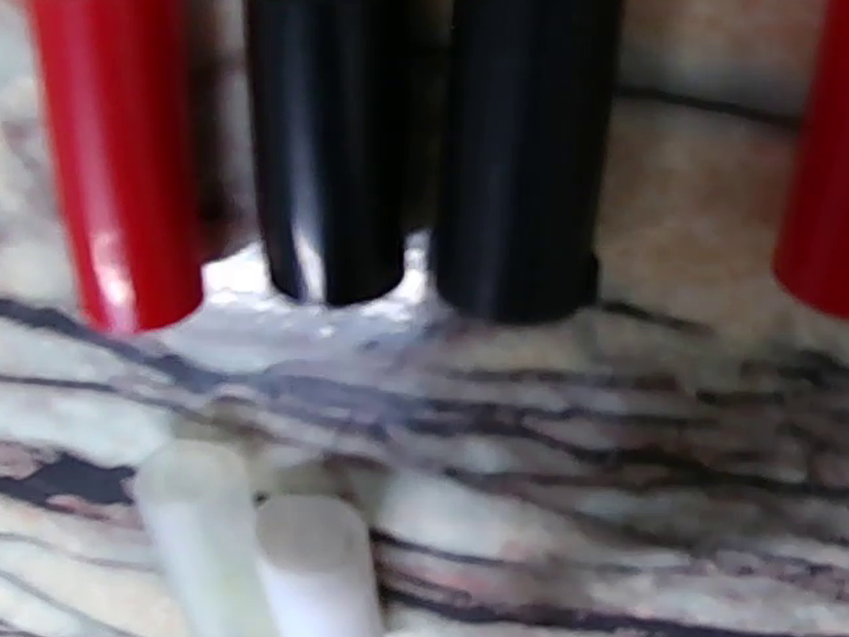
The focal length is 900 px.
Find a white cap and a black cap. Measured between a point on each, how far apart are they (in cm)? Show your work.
White cap: at (314, 544), depth ~ 10.7 cm
Black cap: at (332, 37), depth ~ 7.4 cm
Difference across the image ~ 5.5 cm
Depth difference = 10.7 - 7.4 = 3.3 cm
Total distance = sqrt(difference across the image**2 + depth difference**2) = sqrt(5.5**2 + 3.3**2) = 6.4 cm
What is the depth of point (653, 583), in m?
0.116
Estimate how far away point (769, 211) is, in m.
0.088
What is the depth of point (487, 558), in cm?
11.7
